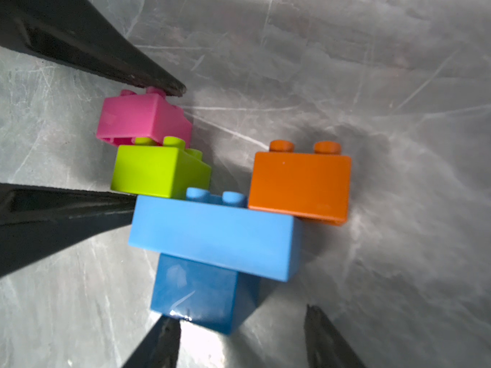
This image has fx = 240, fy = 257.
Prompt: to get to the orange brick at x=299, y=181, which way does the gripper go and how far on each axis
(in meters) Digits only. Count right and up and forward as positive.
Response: [0.020, 0.053, 0.008]

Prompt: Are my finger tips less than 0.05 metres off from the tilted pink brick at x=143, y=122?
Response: no

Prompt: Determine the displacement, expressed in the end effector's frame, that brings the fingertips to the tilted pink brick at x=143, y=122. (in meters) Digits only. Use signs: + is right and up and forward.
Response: [-0.039, 0.064, 0.038]

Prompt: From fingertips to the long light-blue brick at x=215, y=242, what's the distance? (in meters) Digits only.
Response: 0.036

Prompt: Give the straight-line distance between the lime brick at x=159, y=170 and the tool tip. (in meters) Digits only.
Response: 0.063

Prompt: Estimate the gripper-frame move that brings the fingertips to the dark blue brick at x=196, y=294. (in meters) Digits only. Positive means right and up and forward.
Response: [-0.014, 0.021, -0.007]

